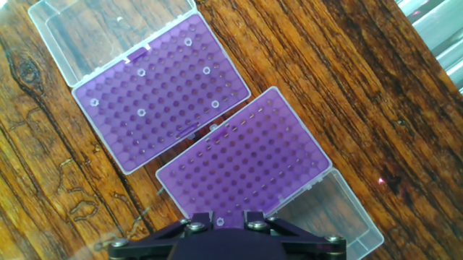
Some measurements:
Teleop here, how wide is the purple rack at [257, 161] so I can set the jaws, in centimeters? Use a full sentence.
The purple rack at [257, 161] is roughly 8.3 centimeters across.
